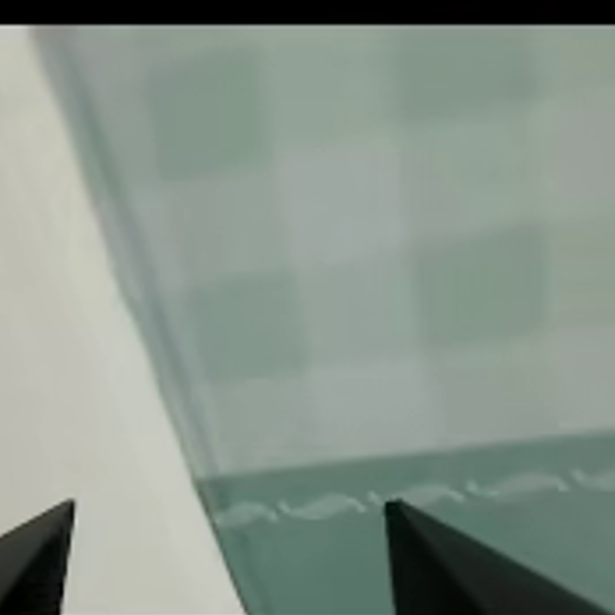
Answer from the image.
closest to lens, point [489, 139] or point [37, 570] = point [37, 570]
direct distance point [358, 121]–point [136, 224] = 3.5 in
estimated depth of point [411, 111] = 10.6 in
